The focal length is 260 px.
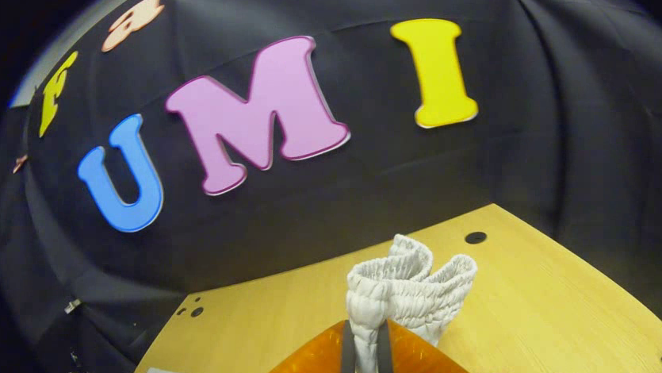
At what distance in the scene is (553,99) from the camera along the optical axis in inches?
19.01

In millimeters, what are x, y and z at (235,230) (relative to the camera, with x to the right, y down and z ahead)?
(-257, 125, 633)

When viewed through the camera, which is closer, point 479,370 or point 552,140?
point 479,370

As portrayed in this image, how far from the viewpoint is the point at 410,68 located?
0.498m

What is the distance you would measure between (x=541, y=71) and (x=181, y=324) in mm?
1447

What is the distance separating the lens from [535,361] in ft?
0.551

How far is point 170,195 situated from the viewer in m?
0.566

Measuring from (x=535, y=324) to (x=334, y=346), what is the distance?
35.2 cm

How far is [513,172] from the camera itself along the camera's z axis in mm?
624

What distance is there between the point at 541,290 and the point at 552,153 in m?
0.484

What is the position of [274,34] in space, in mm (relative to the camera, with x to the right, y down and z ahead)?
(-134, -377, 453)

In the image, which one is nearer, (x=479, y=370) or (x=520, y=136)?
(x=479, y=370)

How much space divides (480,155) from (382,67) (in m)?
0.365

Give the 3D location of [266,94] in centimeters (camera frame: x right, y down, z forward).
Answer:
(-13.9, -22.3, 49.7)

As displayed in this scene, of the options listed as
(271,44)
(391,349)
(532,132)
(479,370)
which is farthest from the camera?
(532,132)

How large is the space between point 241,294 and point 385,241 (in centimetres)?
49.3

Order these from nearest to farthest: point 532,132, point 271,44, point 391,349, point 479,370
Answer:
point 391,349 < point 479,370 < point 271,44 < point 532,132

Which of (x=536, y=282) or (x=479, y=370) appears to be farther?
(x=536, y=282)

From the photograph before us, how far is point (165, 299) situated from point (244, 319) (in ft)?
1.386

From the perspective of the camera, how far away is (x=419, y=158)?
59.0cm

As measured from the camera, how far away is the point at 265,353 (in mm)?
410

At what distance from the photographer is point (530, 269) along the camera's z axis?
1.122ft

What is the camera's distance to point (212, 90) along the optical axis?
1.577ft
